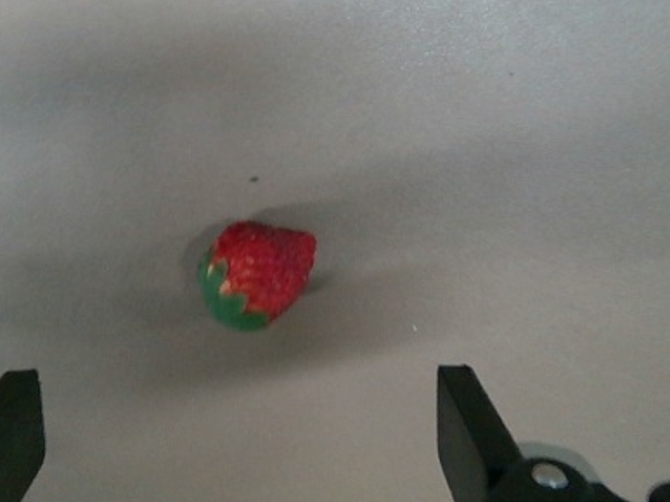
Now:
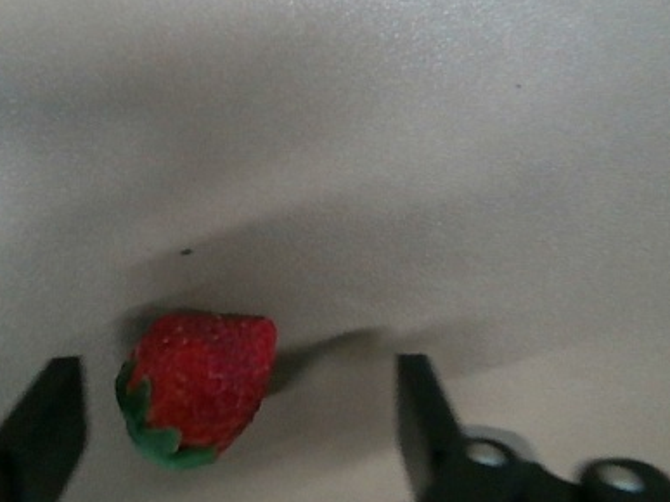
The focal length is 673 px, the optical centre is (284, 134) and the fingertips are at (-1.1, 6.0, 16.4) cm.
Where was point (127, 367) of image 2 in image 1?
[208, 254]
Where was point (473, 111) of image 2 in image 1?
[475, 90]
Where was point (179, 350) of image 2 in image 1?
[247, 245]
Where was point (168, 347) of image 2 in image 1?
[239, 242]
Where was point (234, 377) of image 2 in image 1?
[286, 268]
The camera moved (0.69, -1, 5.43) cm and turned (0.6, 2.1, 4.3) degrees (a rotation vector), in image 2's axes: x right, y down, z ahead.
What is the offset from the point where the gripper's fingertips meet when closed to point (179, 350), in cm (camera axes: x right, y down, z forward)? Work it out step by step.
Match in image 1: (247, 245)
Lens distortion: small
Without the rotation = (247, 245) rotated by (-0.6, -2.1, -4.3) degrees = (231, 256)
Shift in y = 256 - 350 = -94 px
Pixels from centre = 256 - 134 = 122 px
Depth = (focal length * move down - pixels from centre * move ahead) / shift = (673 * (-1) - 122 * 5.43) / (-94) = (-673 - 662.46) / (-94) = -1335.46 / (-94) = 14.2 cm
Right of the camera = (x - centre x) * depth / focal length = (179 - 284) * 14.2 / 673 = -2.2 cm
Down from the camera = (y - centre y) * depth / focal length = (350 - 134) * 14.2 / 673 = 4.6 cm
Offset = (right, down, depth) - fingertips = (-2.2, 4.6, 14.2) - (-1.1, 6.0, 16.4) = (-1.1, -1.4, -2.2) cm
Would closing now pinch that exact spot? maybe
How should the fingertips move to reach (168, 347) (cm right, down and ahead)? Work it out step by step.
Match in image 1: (239, 242)
Lens distortion: small
Without the rotation = (239, 242) rotated by (-0.6, -2.1, -4.3) degrees = (223, 254)
Shift in y = 254 - 347 = -93 px
Pixels from centre = 254 - 134 = 120 px
Depth = (focal length * move down - pixels from centre * move ahead) / shift = (673 * (-1) - 120 * 5.43) / (-93) = (-673 - 651.6) / (-93) = -1324.6 / (-93) = 14.2 cm
Right of the camera = (x - centre x) * depth / focal length = (168 - 284) * 14.2 / 673 = -2.4 cm
Down from the camera = (y - centre y) * depth / focal length = (347 - 134) * 14.2 / 673 = 4.5 cm
Offset = (right, down, depth) - fingertips = (-2.4, 4.5, 14.2) - (-1.1, 6.0, 16.4) = (-1.3, -1.5, -2.2) cm
Would closing now pinch that exact spot? maybe
